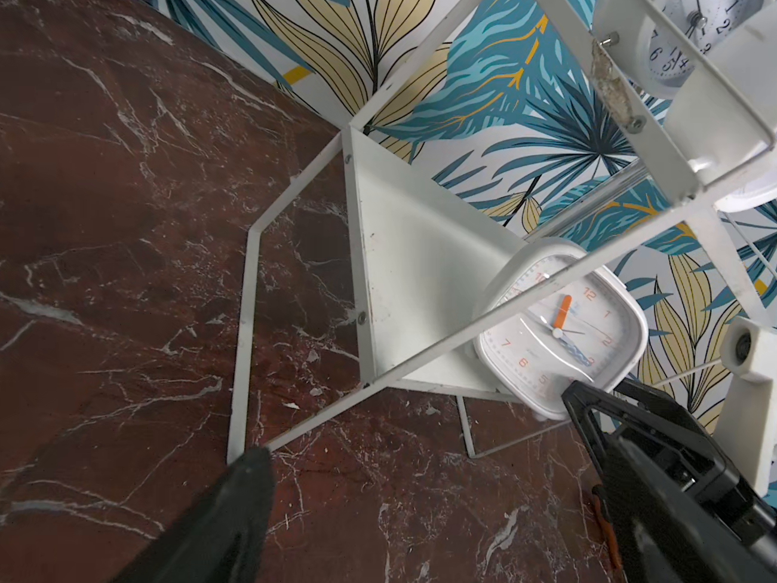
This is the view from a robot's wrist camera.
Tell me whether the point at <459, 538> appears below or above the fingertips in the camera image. below
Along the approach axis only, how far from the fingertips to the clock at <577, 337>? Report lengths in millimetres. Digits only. 133
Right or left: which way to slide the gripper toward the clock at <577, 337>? right
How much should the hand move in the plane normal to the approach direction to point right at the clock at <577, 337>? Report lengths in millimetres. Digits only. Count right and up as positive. (86, -79)
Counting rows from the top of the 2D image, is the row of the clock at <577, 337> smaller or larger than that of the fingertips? smaller
